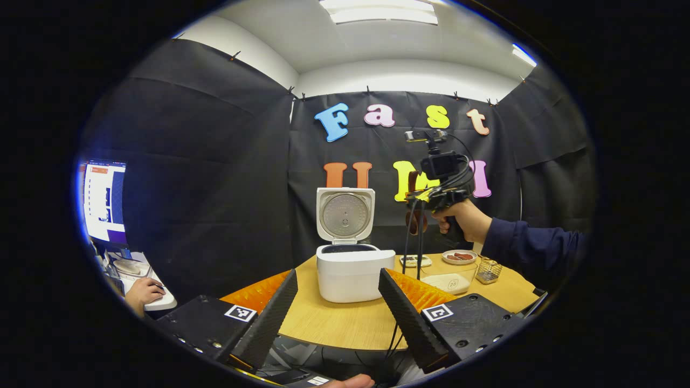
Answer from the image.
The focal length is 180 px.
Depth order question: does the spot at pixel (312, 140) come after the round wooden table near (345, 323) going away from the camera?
Yes.
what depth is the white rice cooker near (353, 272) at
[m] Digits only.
0.384
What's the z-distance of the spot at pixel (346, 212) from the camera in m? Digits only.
0.657
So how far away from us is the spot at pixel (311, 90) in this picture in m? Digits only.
1.769
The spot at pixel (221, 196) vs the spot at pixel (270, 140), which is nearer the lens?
spot at pixel (221, 196)
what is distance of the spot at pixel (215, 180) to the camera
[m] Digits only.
0.660
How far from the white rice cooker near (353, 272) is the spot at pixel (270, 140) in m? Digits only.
1.015
